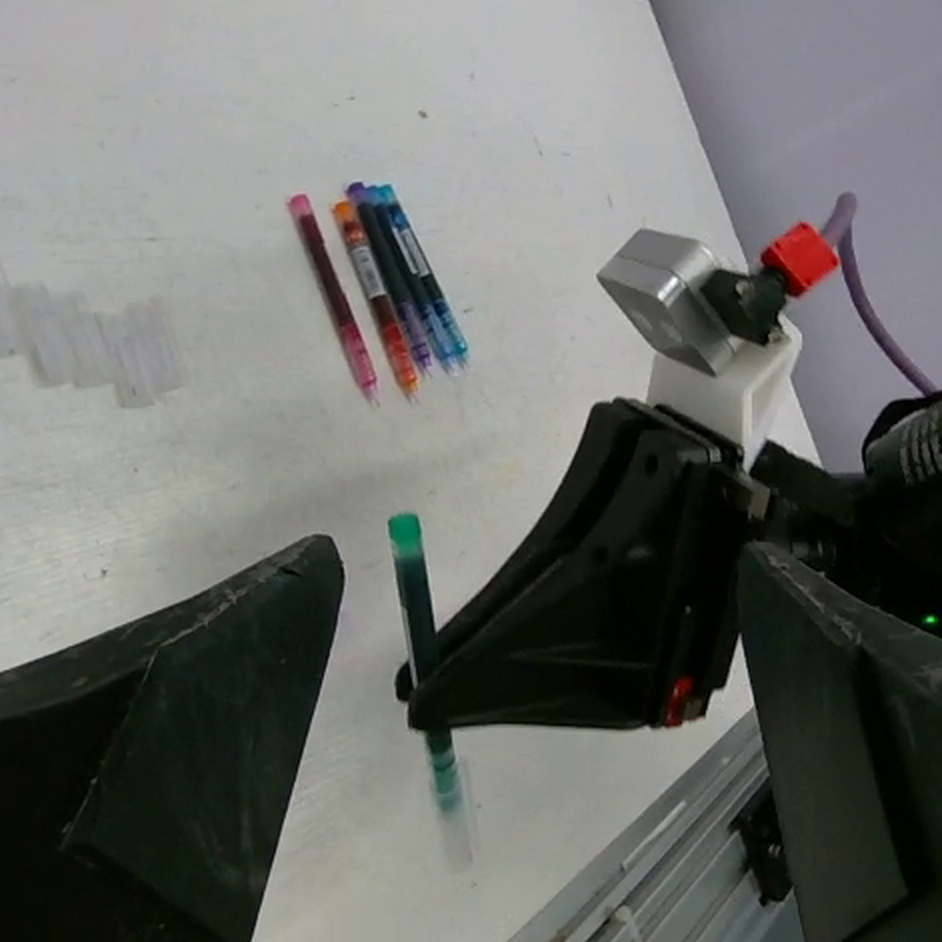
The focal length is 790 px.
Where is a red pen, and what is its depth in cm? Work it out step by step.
Pixel: (353, 343)
Edge pixels: (296, 195), (374, 400)
Size in the image = √((374 - 296)² + (400 - 195)²) = 219 px
Physical size ≈ 12.0 cm
Depth = focal length × physical size / size in the image = 790 × 12.0 / 219 = 43.3 cm
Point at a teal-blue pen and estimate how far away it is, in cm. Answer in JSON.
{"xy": [403, 223], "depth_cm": 47.4}
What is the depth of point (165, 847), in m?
0.086
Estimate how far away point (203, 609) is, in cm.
10.5
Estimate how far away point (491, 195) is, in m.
0.552
